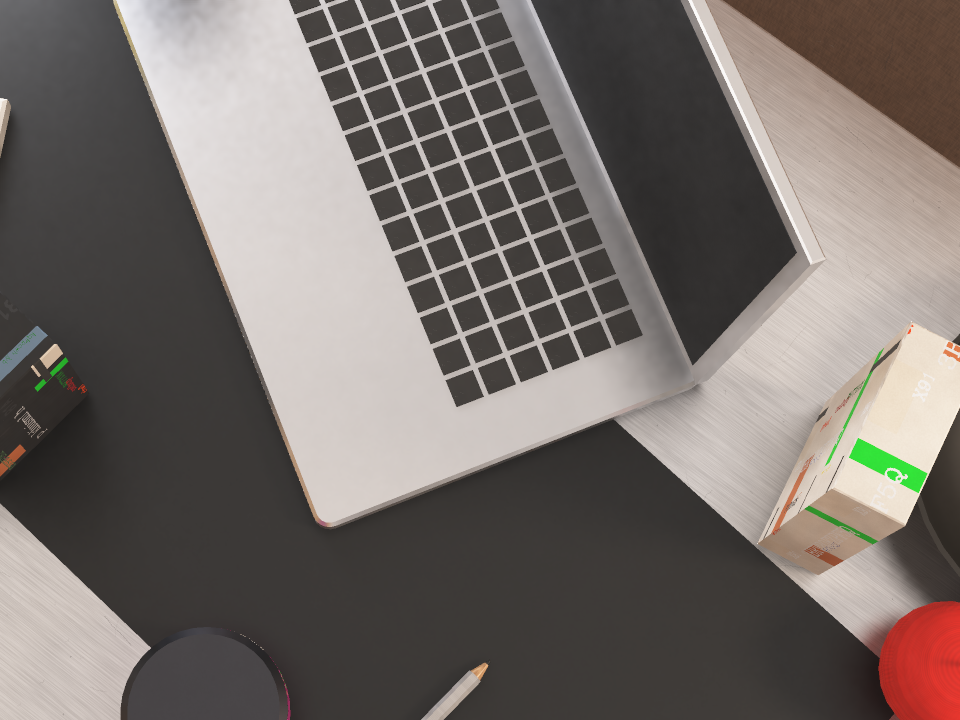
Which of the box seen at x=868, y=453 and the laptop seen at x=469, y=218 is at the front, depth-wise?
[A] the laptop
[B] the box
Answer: B
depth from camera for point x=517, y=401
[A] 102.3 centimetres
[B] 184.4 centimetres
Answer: A
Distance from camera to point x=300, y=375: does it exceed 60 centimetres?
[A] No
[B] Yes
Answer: B
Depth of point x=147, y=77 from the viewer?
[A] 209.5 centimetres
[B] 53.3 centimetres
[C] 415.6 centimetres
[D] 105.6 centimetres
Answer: D
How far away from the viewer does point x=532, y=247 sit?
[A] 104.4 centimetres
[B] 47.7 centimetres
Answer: A
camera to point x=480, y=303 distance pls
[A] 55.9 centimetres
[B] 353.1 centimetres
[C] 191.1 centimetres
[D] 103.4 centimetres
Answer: D
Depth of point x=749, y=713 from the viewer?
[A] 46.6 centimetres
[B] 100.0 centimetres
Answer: B
